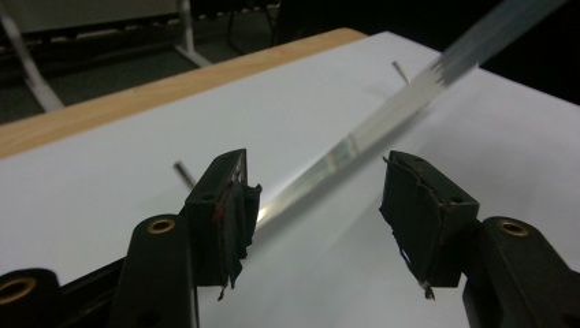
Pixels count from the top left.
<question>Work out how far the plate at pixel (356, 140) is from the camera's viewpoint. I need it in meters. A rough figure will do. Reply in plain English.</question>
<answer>Along the camera's viewing axis, the plate at pixel (356, 140) is 0.32 m out.</answer>
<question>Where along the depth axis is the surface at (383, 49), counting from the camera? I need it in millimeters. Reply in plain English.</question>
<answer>The z-distance from the camera to the surface at (383, 49) is 532 mm.</answer>
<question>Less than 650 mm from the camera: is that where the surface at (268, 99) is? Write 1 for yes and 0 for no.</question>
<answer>1</answer>
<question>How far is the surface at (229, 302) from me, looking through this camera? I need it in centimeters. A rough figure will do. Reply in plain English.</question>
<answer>Along the camera's viewing axis, the surface at (229, 302) is 18 cm out.</answer>
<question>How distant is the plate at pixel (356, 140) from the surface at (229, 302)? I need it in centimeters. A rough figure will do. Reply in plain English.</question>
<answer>A straight line from the surface at (229, 302) to the plate at pixel (356, 140) would be 21 cm long.</answer>
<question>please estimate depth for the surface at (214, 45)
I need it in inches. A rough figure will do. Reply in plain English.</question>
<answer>In this image, the depth of the surface at (214, 45) is roughly 77 in.</answer>
